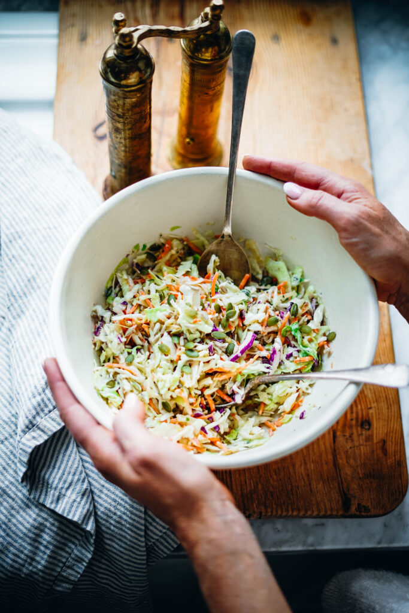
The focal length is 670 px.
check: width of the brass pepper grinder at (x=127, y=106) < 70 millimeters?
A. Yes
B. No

A. Yes

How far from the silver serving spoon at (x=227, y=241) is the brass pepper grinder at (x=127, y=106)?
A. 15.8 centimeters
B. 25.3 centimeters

A. 15.8 centimeters

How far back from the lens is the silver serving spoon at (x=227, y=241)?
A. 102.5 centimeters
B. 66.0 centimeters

B. 66.0 centimeters

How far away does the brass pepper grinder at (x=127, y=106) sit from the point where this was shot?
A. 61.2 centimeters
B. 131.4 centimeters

A. 61.2 centimeters

